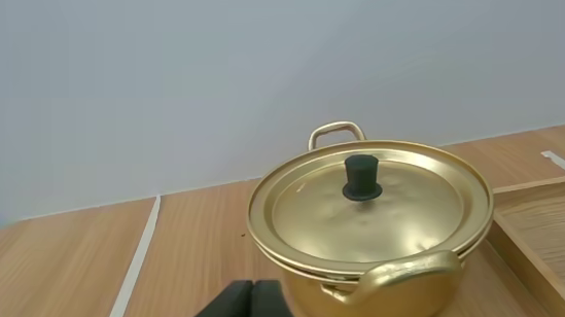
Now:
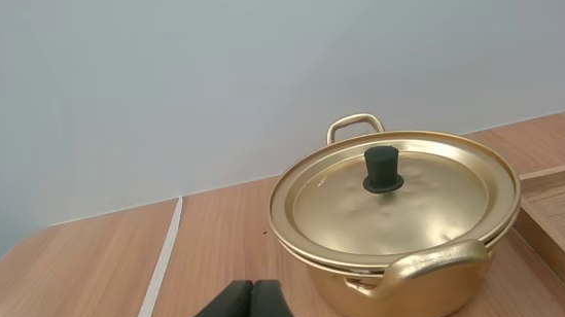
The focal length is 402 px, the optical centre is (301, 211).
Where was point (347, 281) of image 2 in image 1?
[323, 287]
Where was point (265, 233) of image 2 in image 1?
[242, 235]
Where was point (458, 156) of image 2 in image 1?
[436, 168]
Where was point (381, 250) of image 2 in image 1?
[357, 257]
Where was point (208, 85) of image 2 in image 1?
[191, 85]
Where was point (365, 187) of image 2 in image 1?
[344, 195]
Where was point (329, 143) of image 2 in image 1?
[311, 149]
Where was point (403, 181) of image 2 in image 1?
[382, 190]
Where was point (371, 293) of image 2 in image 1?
[345, 300]
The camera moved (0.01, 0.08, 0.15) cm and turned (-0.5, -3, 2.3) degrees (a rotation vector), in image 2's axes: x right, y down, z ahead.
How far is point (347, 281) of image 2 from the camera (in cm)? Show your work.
In image 1: (323, 287)
Lens distortion: small
With the camera's turn undone = (323, 287) rotated by (0.5, 3, -2.3) degrees = (347, 282)
Disparity in y = 282 - 281 = 1 px, too small to triangulate
Depth by eye ~ 23.2 cm
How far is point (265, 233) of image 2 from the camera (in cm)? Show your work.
In image 1: (242, 235)
Lens distortion: small
With the camera's turn undone = (242, 235) rotated by (0.5, 3, -2.3) degrees = (264, 233)
Disparity in x = 264 - 265 = -1 px, too small to triangulate
Depth by eye ~ 40.3 cm
